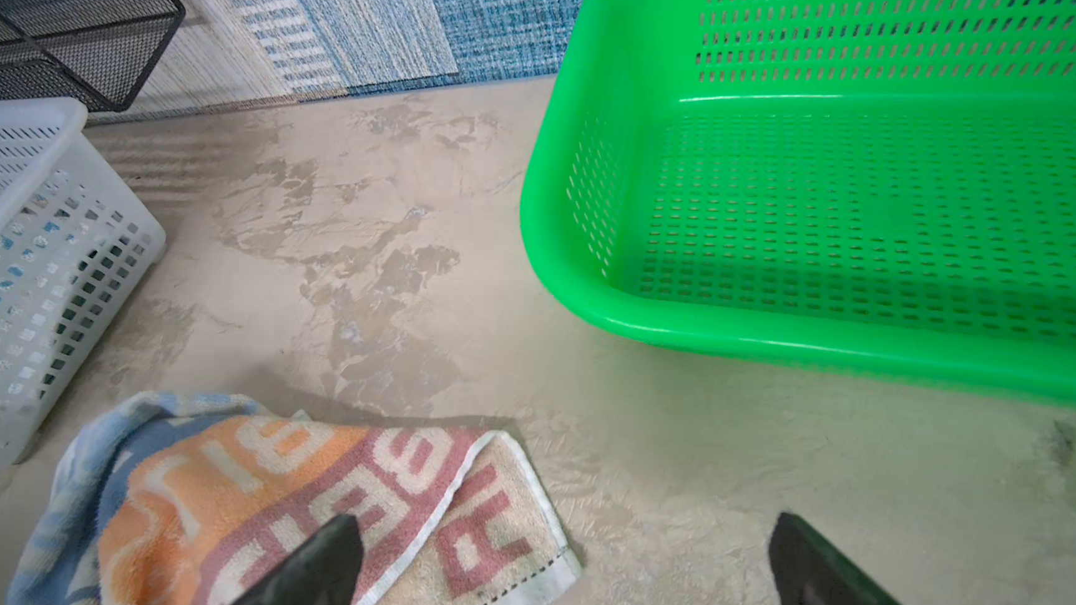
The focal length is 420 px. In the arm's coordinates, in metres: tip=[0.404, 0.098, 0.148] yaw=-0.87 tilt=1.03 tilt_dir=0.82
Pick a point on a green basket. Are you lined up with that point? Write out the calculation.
Green basket: pixel (850, 168)
Spot straight below the gripper: (614, 565)
Error right in the image ≈ 0.169 m
Error up in the image ≈ 0.205 m
Image right, in the arm's axes = (cos(yaw), sin(yaw)) = (cos(-0.87), sin(-0.87)) = (0.645, -0.764)
Image up, in the arm's axes = (-sin(yaw), cos(yaw)) = (0.764, 0.645)
Move = error right * image right + error up * image up = 0.169 * (0.645, -0.764) + 0.205 * (0.764, 0.645) = (0.266, 0.003) m
Target = tip + move = (0.404, 0.098) + (0.266, 0.003) = (0.670, 0.101) m
Length of the move = sqrt(0.266^2 + 0.003^2) = 0.266 m
Lined up (within 0.02 m)? 0.266 >= 0.02, so no
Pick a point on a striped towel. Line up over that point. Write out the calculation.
Striped towel: pixel (196, 485)
Spot straight below the gripper: (614, 565)
Error right in the image ≈ -0.195 m
Error up in the image ≈ 0.032 m
Image right, in the arm's axes = (cos(yaw), sin(yaw)) = (cos(-0.87), sin(-0.87)) = (0.645, -0.764)
Image up, in the arm's axes = (-sin(yaw), cos(yaw)) = (0.764, 0.645)
Move = error right * image right + error up * image up = -0.195 * (0.645, -0.764) + 0.032 * (0.764, 0.645) = (-0.101, 0.170) m
Target = tip + move = (0.404, 0.098) + (-0.101, 0.170) = (0.303, 0.268) m
Length of the move = sqrt((-0.101)^2 + 0.170^2) = 0.198 m
Lined up before the move (within 0.02 m)? 0.198 >= 0.02, so no
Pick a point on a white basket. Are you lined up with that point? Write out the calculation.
White basket: pixel (68, 238)
Spot straight below the gripper: (614, 565)
Error right in the image ≈ -0.368 m
Error up in the image ≈ 0.192 m
Image right, in the arm's axes = (cos(yaw), sin(yaw)) = (cos(-0.87), sin(-0.87)) = (0.645, -0.764)
Image up, in the arm's axes = (-sin(yaw), cos(yaw)) = (0.764, 0.645)
Move = error right * image right + error up * image up = -0.368 * (0.645, -0.764) + 0.192 * (0.764, 0.645) = (-0.091, 0.405) m
Target = tip + move = (0.404, 0.098) + (-0.091, 0.405) = (0.313, 0.503) m
Length of the move = sqrt((-0.091)^2 + 0.405^2) = 0.415 m
Lined up (within 0.02 m)? 0.415 >= 0.02, so no
